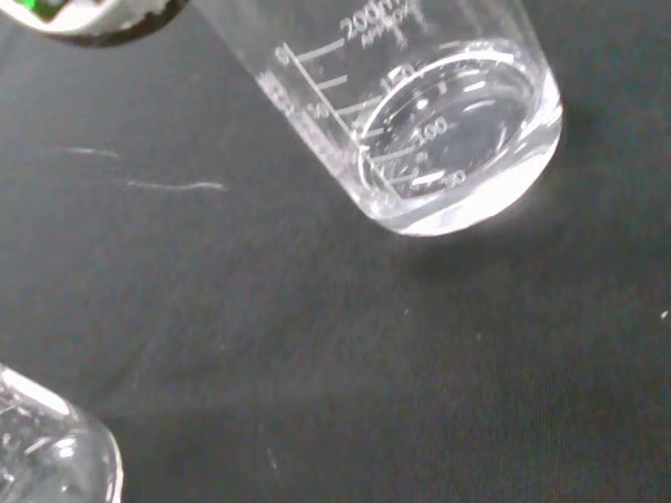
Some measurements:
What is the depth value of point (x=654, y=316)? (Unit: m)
Around 0.175 meters

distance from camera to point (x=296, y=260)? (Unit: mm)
Around 246 millimeters

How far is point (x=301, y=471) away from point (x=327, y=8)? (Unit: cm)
Around 11.2 centimeters

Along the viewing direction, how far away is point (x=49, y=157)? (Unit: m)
Around 0.379 meters

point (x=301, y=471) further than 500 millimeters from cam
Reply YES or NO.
NO

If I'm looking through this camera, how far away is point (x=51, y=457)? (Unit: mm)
Around 213 millimeters

